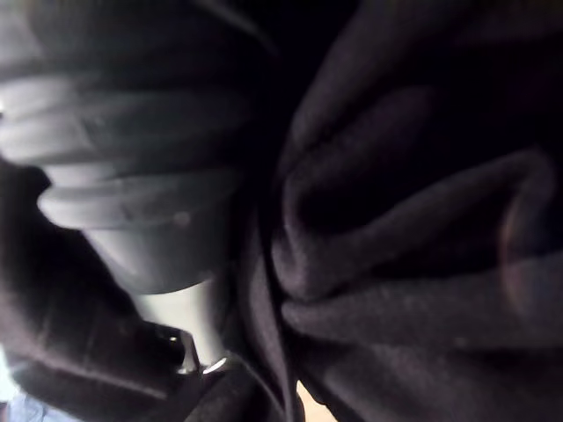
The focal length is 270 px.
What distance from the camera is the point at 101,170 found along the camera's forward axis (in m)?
0.063

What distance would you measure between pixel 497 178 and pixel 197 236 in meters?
0.066

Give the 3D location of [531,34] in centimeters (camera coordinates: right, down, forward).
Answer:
(5.4, -4.0, 5.4)

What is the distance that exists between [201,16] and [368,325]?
0.072 metres

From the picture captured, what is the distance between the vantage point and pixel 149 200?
2.40 inches

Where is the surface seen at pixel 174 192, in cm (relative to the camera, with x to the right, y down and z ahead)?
(-2.3, -0.7, 6.2)

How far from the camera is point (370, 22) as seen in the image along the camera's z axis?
0.180 ft

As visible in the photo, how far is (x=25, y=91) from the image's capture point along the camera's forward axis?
0.049 metres

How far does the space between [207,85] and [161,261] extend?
0.044 meters

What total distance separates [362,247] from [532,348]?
3.6 cm

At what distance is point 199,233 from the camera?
66mm

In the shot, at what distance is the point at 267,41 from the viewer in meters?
0.061

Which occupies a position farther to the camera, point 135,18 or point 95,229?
point 95,229

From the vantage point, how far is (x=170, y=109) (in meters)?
0.054

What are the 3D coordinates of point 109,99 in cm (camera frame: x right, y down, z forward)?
(-3.1, -2.3, 5.1)

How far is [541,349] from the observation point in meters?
0.049

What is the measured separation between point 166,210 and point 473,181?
65 mm

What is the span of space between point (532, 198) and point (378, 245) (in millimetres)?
30

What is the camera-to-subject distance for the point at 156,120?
53 mm
